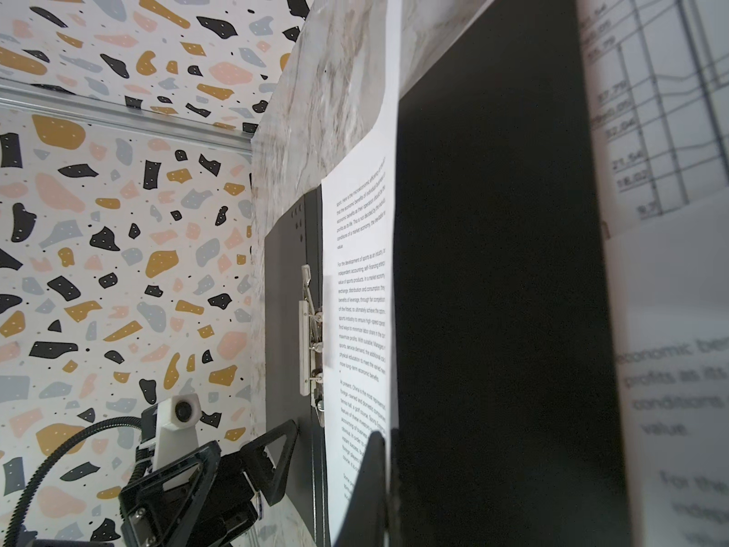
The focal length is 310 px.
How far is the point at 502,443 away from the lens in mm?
111

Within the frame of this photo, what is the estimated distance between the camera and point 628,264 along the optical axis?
3.02 inches

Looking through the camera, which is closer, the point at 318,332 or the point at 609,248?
the point at 609,248

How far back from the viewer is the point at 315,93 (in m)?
0.305

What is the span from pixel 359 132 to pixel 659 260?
190mm

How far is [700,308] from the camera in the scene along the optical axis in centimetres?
6.5

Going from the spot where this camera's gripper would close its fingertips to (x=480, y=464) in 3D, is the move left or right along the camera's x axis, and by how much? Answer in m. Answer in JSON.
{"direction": "right", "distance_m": 0.041}

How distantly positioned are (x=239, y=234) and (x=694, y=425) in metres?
0.733

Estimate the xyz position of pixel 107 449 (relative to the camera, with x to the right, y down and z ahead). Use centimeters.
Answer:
(-47.3, 30.4, 60.4)

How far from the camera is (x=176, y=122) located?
2.039 ft

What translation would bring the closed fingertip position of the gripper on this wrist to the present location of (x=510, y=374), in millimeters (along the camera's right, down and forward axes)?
(47, -15, 13)

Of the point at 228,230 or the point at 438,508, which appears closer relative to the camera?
the point at 438,508

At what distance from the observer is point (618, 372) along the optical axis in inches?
3.10

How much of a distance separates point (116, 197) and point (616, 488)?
771 mm

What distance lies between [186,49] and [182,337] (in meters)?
0.482

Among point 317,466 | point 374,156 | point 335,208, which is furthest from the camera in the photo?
point 317,466

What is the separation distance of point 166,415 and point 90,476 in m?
0.456

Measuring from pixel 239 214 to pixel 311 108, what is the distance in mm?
447

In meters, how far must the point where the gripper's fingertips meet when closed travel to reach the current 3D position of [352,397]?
0.132

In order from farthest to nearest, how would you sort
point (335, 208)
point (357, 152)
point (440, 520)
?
point (335, 208), point (357, 152), point (440, 520)

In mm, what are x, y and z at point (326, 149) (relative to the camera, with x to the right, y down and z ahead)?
(-33, -104, 275)

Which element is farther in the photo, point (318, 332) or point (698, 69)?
point (318, 332)

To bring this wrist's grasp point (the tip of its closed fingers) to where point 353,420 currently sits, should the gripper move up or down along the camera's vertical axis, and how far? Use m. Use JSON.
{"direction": "down", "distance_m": 0.048}

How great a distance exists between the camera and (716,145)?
0.063 meters

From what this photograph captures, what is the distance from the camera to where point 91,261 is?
59.3 cm

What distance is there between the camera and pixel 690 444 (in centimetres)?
6.7

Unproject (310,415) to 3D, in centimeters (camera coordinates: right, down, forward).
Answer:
(-4.9, 12.5, 29.5)
